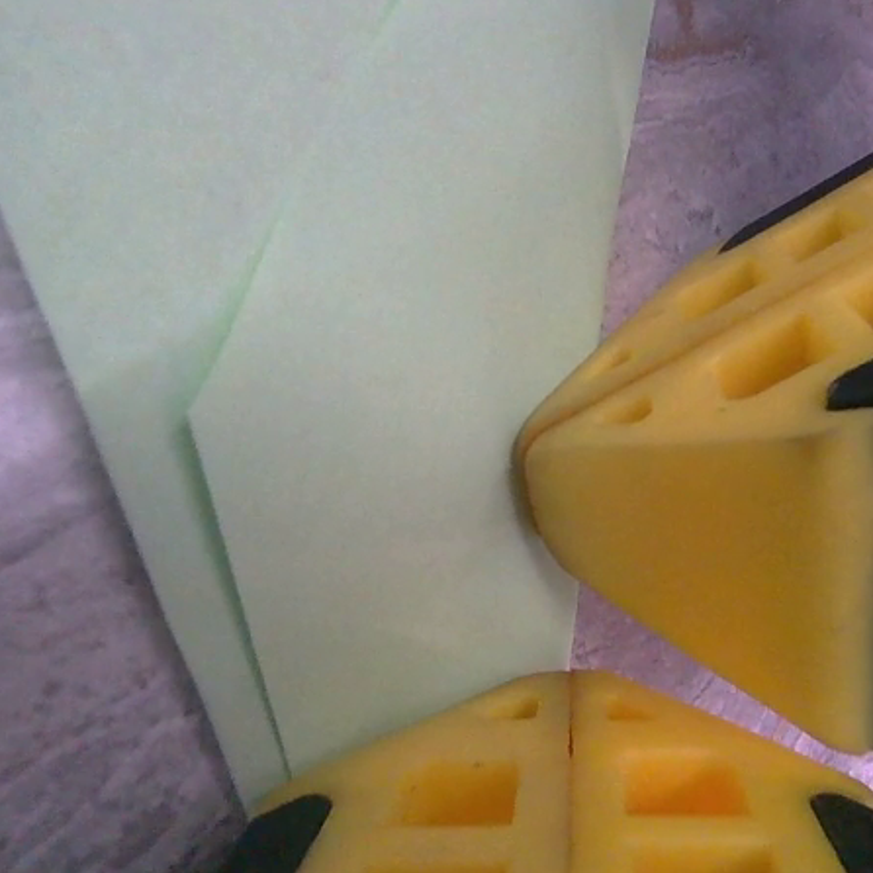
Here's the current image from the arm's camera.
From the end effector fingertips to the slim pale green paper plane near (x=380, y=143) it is 2.6 inches.
